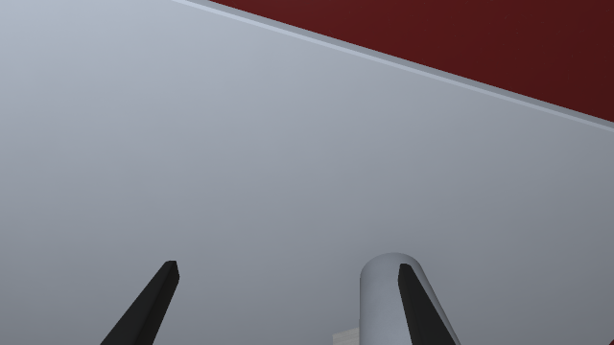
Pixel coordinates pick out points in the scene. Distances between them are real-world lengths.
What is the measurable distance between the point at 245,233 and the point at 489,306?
0.216 metres

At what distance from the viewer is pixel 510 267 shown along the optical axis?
315 mm

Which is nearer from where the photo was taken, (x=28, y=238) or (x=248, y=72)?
(x=248, y=72)

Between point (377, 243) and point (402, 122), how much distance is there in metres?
0.101

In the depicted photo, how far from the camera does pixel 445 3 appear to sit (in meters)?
1.003

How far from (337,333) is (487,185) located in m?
0.186

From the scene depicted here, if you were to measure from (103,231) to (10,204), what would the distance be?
7.0cm

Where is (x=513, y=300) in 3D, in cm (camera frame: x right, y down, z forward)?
(17.5, 10.8, 33.1)

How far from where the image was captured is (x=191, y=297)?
0.339m

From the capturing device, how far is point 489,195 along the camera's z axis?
284 millimetres

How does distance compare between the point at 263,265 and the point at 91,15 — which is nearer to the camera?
the point at 91,15

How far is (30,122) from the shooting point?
26.6 centimetres

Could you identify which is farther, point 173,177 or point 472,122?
point 173,177

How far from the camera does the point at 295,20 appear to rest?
1031mm

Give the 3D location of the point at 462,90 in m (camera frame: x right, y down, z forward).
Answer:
(0.098, -0.052, 0.249)

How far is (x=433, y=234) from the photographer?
0.301m

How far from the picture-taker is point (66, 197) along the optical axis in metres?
0.294
